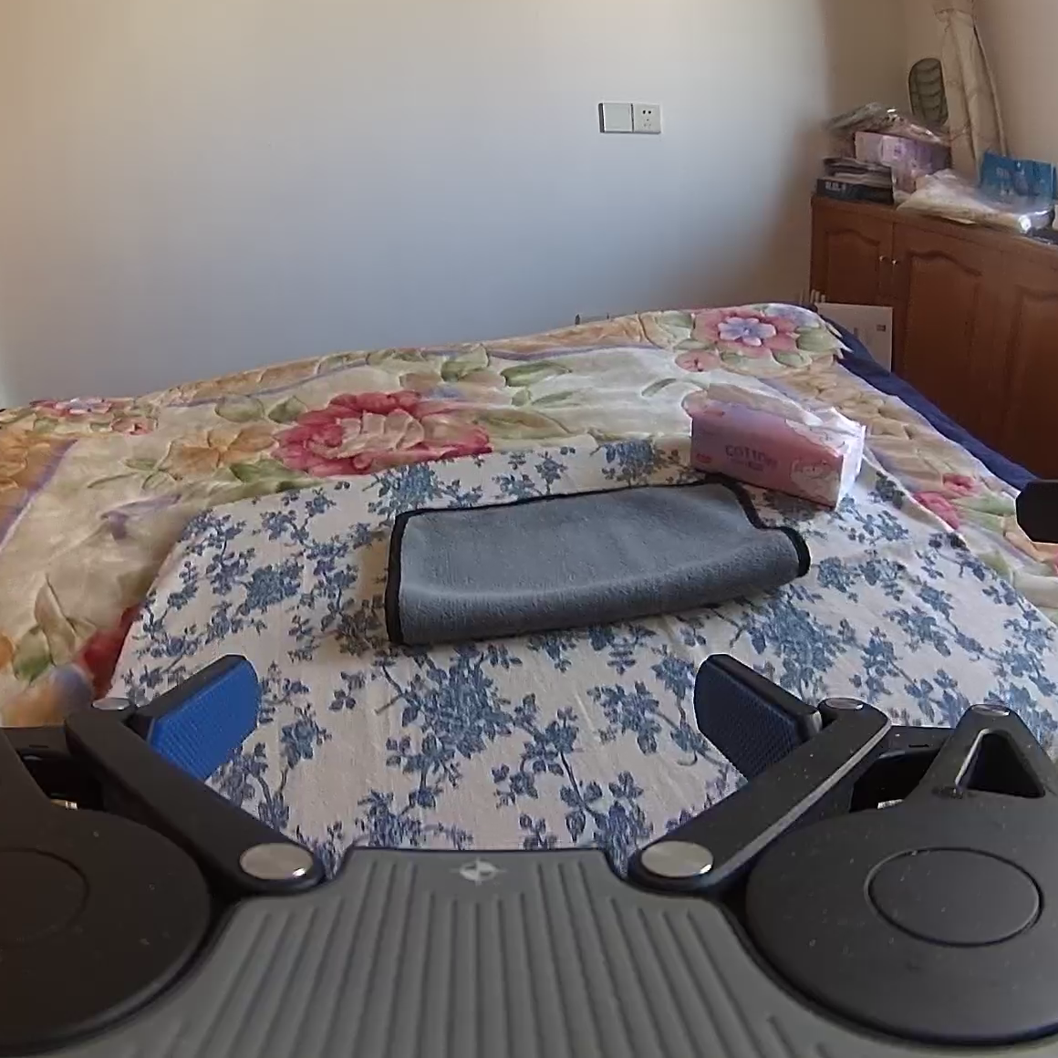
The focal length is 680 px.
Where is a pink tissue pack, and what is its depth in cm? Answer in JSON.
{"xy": [785, 446], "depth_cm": 57.8}
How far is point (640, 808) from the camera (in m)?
0.32
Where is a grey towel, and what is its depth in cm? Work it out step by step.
Location: (563, 562)
Edges: (388, 581), (801, 537)
Size in pixels = √((801 − 388)² + (581 − 537)²) = 415 px
Actual size ≈ 30.4 cm
Depth = focal length × actual size ÷ size in pixels = 680 × 30.4 ÷ 415 = 49.8 cm
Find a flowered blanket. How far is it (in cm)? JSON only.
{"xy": [5, 598], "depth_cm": 53.7}
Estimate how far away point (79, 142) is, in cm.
142.4
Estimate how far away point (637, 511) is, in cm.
57.7
